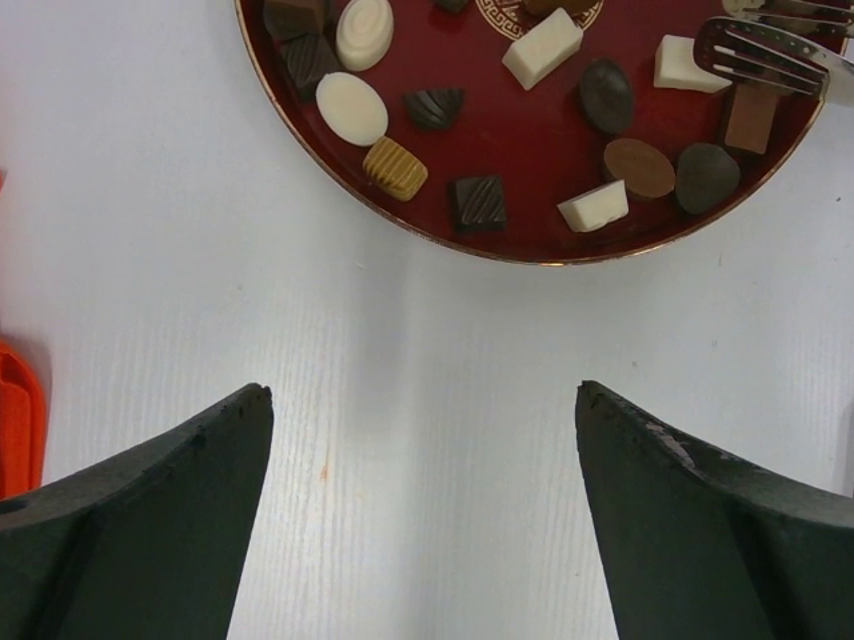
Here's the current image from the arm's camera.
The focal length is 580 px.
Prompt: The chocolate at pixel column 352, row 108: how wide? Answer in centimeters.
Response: about 2.7cm

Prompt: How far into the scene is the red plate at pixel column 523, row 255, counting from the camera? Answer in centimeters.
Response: about 27.4cm

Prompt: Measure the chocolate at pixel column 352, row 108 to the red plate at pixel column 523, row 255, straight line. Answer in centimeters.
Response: about 10.7cm

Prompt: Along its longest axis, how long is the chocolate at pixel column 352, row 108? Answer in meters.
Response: about 0.039m

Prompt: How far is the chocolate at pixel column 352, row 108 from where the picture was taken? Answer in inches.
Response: about 10.8in

